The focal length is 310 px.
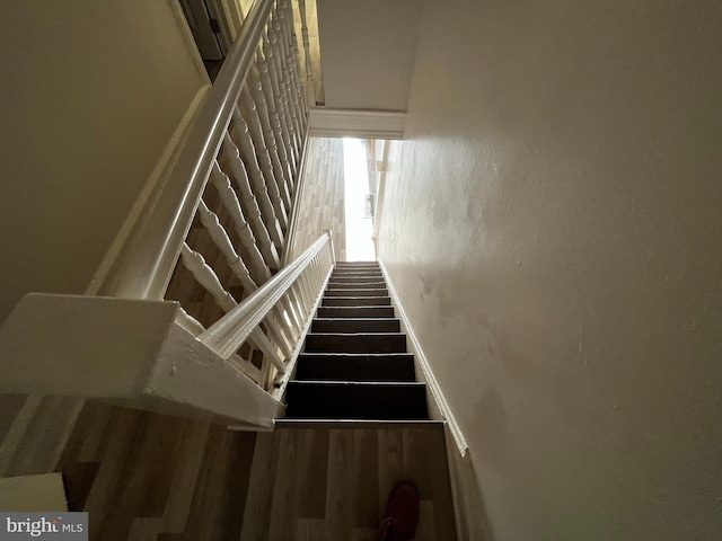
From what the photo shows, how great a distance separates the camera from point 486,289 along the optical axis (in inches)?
32.4

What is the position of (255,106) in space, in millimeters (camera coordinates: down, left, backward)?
(-663, 426, -1236)

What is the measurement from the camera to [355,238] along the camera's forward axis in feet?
22.6

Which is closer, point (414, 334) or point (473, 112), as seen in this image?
point (473, 112)

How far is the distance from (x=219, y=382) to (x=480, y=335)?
677 millimetres

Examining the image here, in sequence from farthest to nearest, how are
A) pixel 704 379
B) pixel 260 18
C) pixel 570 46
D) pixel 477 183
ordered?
pixel 260 18
pixel 477 183
pixel 570 46
pixel 704 379

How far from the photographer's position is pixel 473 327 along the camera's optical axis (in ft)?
3.03

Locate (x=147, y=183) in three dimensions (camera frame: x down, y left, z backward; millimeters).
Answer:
(-437, 1068, -1530)

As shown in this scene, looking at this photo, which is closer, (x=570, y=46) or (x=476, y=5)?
(x=570, y=46)

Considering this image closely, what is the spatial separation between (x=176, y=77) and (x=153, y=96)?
30 cm

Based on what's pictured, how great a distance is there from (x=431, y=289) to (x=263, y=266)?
798mm

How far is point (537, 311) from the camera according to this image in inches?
23.1

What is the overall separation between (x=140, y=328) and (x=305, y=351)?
1.82m

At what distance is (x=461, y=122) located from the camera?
3.47 feet

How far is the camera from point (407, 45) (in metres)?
2.15

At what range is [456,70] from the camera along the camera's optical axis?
1.16 m

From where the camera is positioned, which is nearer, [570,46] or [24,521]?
[570,46]

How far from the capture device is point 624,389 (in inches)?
15.5

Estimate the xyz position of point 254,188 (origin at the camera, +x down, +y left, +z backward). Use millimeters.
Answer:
(-387, 505, -1450)

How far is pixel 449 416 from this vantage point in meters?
1.17

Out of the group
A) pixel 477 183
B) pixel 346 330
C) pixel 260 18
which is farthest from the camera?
pixel 346 330

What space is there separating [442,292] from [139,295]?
1058 mm

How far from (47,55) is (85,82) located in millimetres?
147
